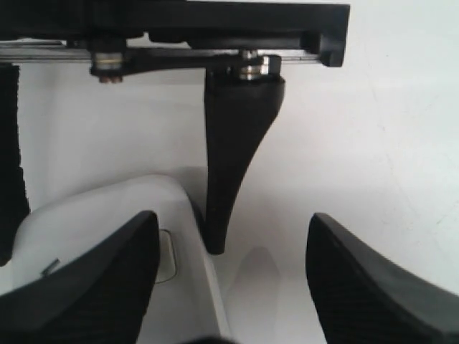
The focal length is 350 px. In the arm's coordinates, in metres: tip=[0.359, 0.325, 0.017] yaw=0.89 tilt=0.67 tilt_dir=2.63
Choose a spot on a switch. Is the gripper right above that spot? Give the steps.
Switch: pixel (167, 254)
Where the gripper would land: (239, 257)
Offset right in the picture: about -0.024 m
Offset up in the picture: about 0.000 m
Picture right, in the arm's axes = (cos(yaw), sin(yaw)) = (cos(0.89), sin(0.89)) = (0.629, 0.777)
Picture up, in the arm's axes = (-sin(yaw), cos(yaw)) = (-0.777, 0.629)
Move = offset right * picture right + offset up * picture up = -0.024 * (0.629, 0.777) + 0.000 * (-0.777, 0.629) = (-0.015, -0.019) m
Goal = tip + move = (0.359, 0.325) + (-0.015, -0.019) = (0.344, 0.306) m
Length of the move = sqrt((-0.015)^2 + (-0.019)^2) = 0.024 m
Lined up (within 0.02 m)? 0.024 >= 0.02, so no
